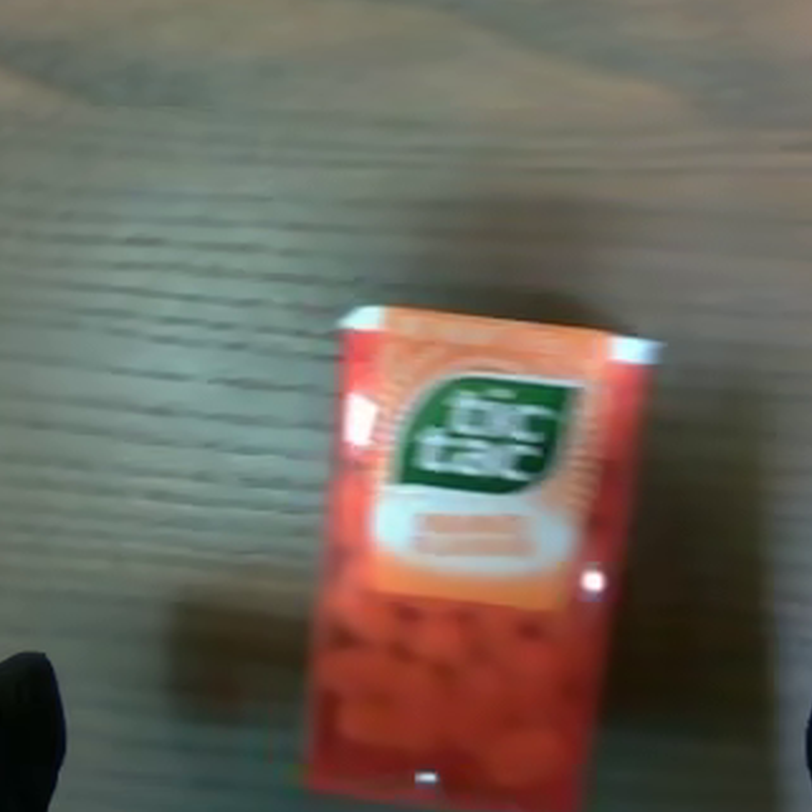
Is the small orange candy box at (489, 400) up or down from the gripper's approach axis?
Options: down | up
up
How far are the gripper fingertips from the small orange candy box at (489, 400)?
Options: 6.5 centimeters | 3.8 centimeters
3.8 centimeters
